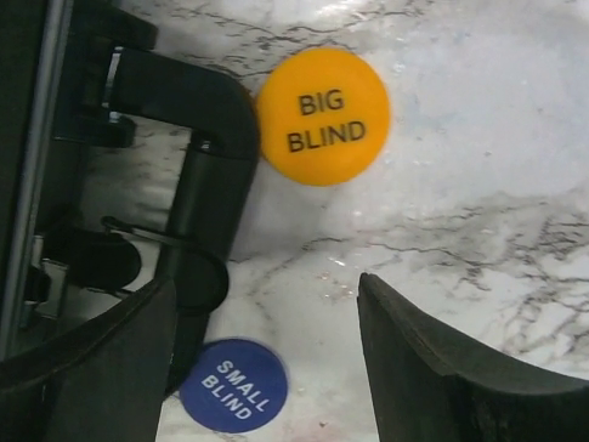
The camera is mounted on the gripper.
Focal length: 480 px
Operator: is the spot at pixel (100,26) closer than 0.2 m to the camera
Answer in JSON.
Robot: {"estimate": true}
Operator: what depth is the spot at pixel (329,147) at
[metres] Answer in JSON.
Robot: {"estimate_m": 0.175}
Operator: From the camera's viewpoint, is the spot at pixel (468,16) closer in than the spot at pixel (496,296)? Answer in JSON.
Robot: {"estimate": true}
